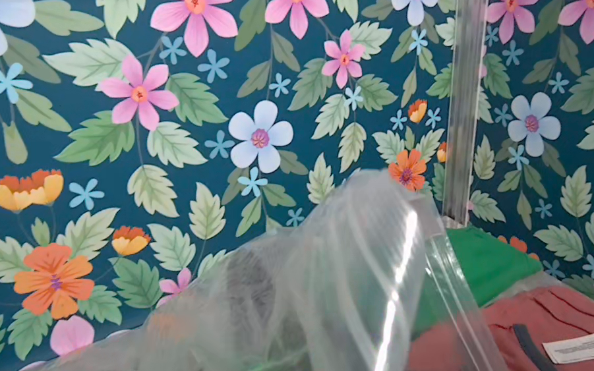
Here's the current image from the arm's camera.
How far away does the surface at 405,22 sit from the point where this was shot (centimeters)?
59.8 cm.
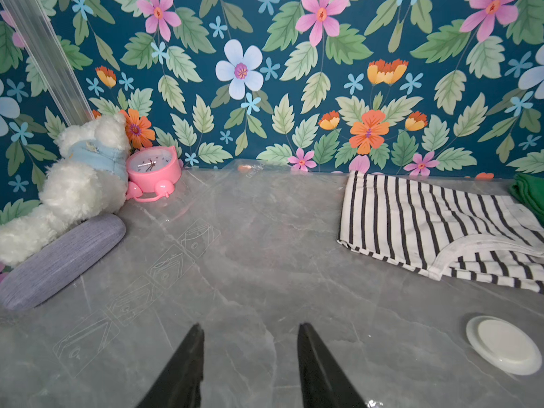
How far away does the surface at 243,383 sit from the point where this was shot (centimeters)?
22.7 cm.
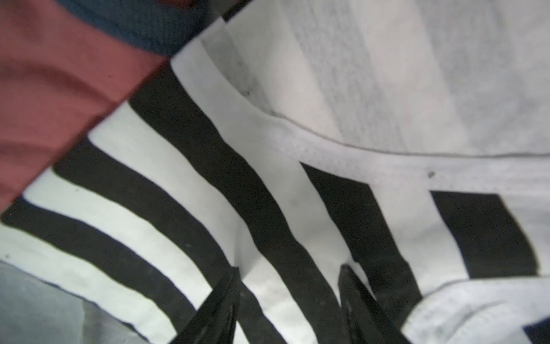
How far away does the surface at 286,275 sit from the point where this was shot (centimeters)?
10.0 cm.
